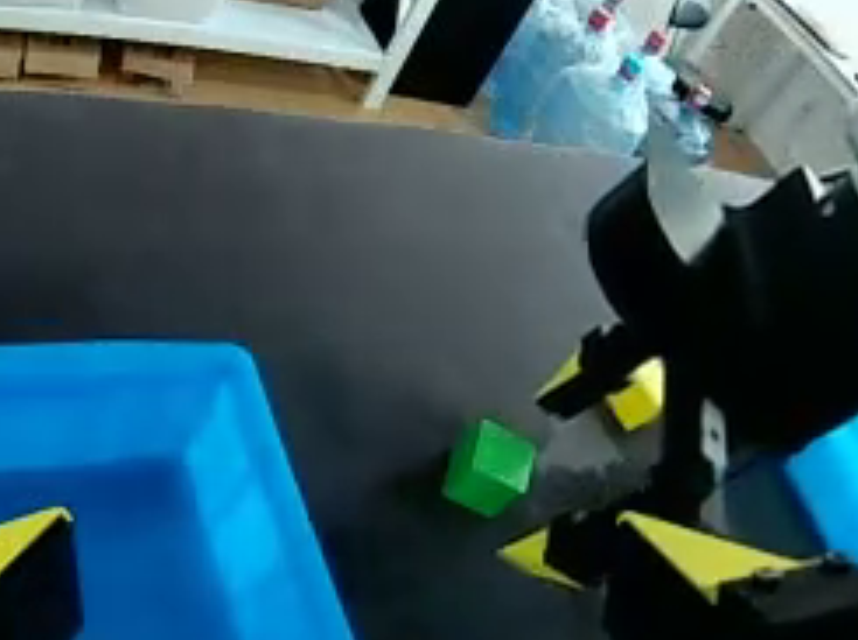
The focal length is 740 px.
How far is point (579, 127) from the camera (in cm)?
172.2
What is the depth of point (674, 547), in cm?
9.2
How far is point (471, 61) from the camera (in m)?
1.958
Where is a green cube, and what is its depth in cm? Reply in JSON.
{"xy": [492, 466], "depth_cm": 31.7}
